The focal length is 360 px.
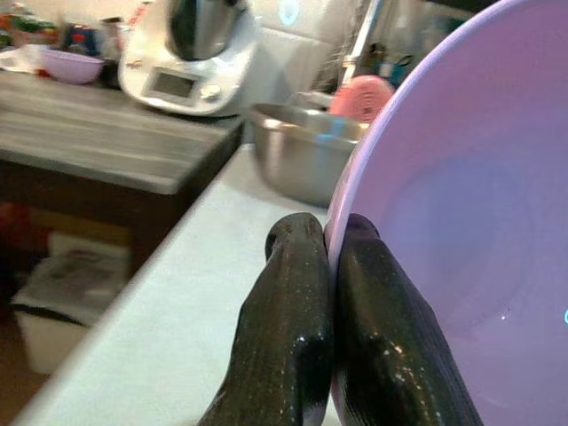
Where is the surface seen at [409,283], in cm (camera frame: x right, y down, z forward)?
(2.3, 1.4, 6.6)

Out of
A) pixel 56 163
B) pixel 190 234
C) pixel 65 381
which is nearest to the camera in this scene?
pixel 65 381

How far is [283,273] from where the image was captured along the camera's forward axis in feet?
0.214

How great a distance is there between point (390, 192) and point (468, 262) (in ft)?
0.142

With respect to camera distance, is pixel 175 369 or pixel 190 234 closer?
pixel 175 369

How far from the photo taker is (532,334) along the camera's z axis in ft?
0.429

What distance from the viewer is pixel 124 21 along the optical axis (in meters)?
1.003

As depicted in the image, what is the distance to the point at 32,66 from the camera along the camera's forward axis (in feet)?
3.108

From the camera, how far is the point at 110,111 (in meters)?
0.757

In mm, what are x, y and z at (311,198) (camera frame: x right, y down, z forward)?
(39, -14, 486)

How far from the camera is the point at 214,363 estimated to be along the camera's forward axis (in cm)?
21.6

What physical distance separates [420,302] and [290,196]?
43.7 cm

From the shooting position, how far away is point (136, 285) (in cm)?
26.8

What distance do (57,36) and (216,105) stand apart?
1.847 ft

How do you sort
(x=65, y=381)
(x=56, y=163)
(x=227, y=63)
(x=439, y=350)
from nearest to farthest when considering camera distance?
(x=439, y=350), (x=65, y=381), (x=56, y=163), (x=227, y=63)

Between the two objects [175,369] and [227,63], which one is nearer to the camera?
[175,369]

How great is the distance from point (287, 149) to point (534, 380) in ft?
1.216

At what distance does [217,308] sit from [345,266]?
20.9cm

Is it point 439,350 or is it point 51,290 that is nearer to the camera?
point 439,350

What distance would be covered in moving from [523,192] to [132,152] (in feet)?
1.699

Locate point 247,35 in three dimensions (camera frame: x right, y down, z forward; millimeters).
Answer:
(-88, -423, 872)

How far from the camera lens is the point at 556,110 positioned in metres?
0.114

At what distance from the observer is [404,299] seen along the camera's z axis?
0.062 metres
